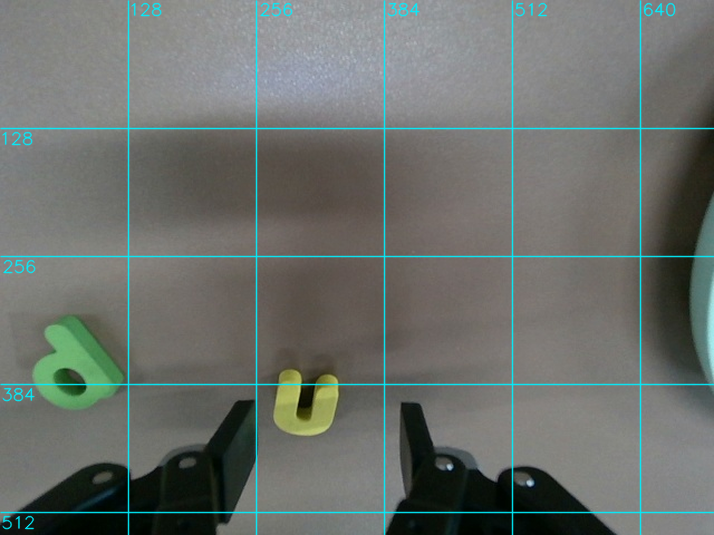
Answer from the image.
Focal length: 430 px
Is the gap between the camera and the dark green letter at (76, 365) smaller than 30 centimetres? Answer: Yes.
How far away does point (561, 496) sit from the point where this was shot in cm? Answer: The photo places point (561, 496) at a depth of 10.0 centimetres.
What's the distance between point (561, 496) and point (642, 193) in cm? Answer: Point (561, 496) and point (642, 193) are 10.8 centimetres apart.
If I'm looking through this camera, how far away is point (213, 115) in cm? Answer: The camera depth at point (213, 115) is 13.3 centimetres.
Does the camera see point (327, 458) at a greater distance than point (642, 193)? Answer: Yes.
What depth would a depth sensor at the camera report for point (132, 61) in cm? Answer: Along the camera's viewing axis, point (132, 61) is 12.6 centimetres out.
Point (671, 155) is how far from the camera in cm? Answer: Along the camera's viewing axis, point (671, 155) is 14.7 centimetres out.
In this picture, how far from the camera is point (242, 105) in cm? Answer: Relative to the camera, point (242, 105) sits at a depth of 13.2 centimetres.
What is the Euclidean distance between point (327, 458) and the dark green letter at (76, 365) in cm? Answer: Measured point to point, point (327, 458) and the dark green letter at (76, 365) are 10.2 centimetres apart.
